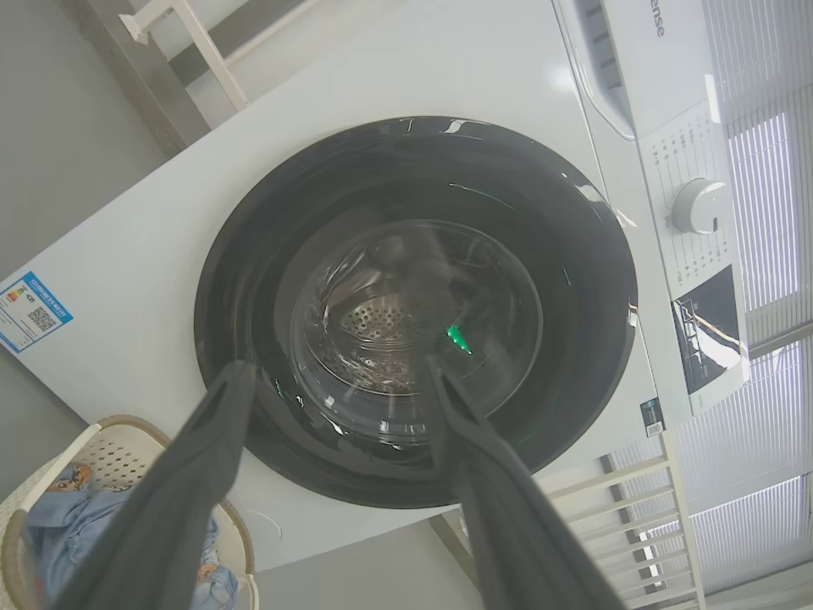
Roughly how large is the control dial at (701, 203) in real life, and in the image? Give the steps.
Actual span ≈ 5.2 cm
Endpoints: (698, 234), (704, 178)
Apparent span = √((704 − 698)² + (234 − 178)²) = 56 px
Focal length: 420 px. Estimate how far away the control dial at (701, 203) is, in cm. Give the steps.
Depth = focal length × actual span ÷ apparent span = 420 × 5.2 ÷ 56 = 39.0 cm
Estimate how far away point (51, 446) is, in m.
0.502
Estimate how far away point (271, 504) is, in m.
0.599
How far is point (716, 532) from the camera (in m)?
1.437
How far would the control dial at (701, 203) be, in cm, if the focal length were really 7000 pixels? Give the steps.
Depth = focal length × actual span ÷ apparent span = 7000 × 5.2 ÷ 56 = 650.0 cm
